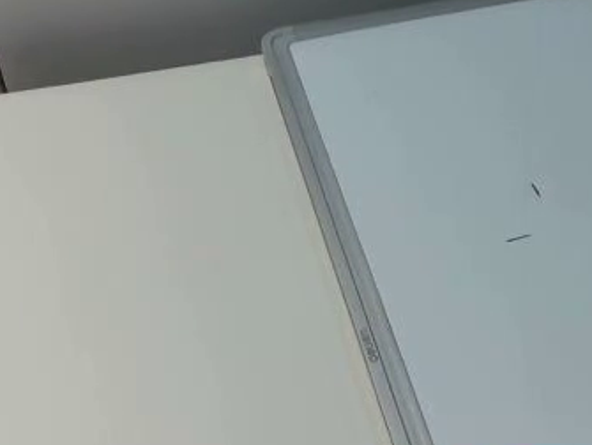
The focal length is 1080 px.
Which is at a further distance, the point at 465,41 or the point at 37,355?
the point at 465,41

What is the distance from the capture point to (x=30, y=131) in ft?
2.279

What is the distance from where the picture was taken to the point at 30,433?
1.695ft

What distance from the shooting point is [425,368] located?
1.725 ft

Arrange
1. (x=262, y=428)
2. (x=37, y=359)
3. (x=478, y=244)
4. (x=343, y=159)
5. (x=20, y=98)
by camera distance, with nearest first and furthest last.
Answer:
(x=262, y=428) → (x=37, y=359) → (x=478, y=244) → (x=343, y=159) → (x=20, y=98)

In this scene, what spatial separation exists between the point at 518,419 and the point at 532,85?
10.33 inches

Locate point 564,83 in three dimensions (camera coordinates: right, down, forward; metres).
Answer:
(0.168, -0.086, 0.689)

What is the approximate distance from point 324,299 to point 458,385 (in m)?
0.092

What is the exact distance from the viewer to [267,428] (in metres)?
0.511

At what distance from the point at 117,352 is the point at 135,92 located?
22.7 centimetres

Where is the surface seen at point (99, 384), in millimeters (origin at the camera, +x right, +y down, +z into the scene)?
(-98, 81, 537)

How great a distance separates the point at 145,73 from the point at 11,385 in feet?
1.057

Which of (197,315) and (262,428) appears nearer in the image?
(262,428)

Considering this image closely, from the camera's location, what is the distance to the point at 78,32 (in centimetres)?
76.7

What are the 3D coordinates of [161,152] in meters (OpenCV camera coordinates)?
(-0.083, -0.043, 0.672)

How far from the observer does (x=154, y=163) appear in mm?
664

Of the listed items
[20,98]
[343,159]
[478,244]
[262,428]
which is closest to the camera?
[262,428]

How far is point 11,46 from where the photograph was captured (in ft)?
2.516

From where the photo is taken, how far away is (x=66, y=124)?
2.289 feet

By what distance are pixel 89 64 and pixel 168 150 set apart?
15.0 centimetres

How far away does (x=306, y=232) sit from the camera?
61.1cm

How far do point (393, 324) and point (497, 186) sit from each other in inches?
4.78

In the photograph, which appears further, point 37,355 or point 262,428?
point 37,355
